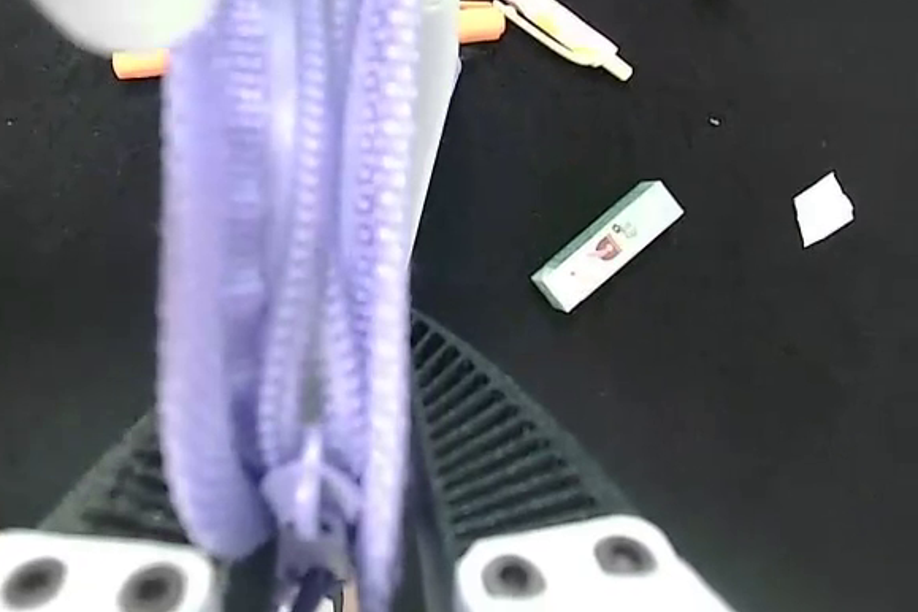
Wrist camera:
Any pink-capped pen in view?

Nope

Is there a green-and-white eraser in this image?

Yep

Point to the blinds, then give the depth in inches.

I can't find the blinds in this picture.

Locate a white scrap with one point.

(823, 206)

